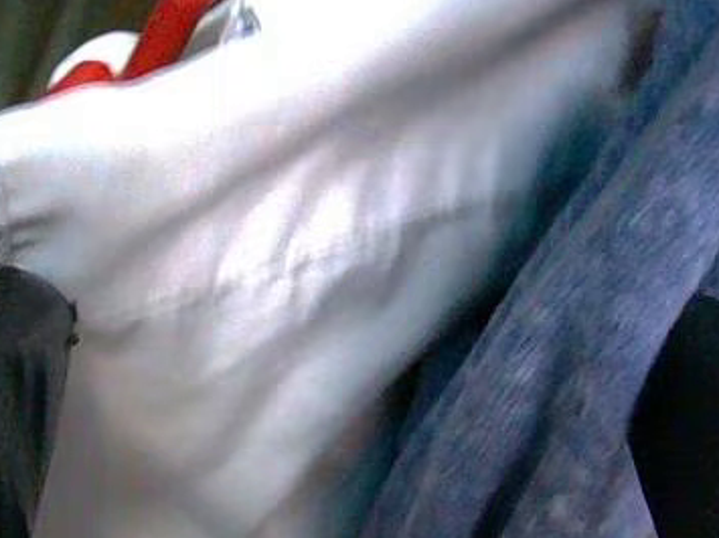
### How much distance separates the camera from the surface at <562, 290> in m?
Somewhere near 0.09m.

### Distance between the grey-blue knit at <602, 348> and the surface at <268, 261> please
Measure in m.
Looks like 0.04m.

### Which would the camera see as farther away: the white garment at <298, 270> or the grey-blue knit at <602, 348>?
The white garment is the more distant one.

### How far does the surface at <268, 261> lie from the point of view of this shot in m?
Approximately 0.11m.

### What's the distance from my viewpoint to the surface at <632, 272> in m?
Roughly 0.09m.

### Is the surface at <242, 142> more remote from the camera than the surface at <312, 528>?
no

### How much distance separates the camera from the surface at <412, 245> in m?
The surface at <412, 245> sits about 0.12m away.

